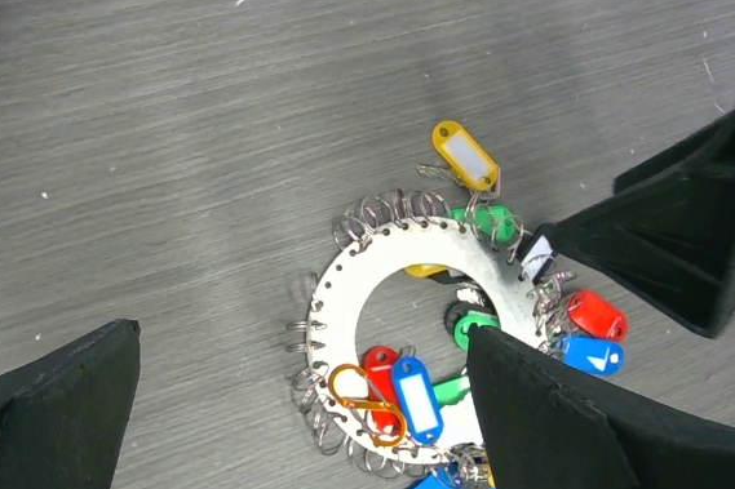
Prompt: Should the TCP slide left or right to align with the yellow key tag @ (473, 164)?
Response: right

Prompt: The distance from the gripper fingertips to the green tag @ (491, 214) is what in meters? Number only.
Response: 0.218

Prompt: With 0.23 m more along my pointing direction, would I still be short of the yellow key tag @ (473, 164)? Reply YES or NO.
Response: NO

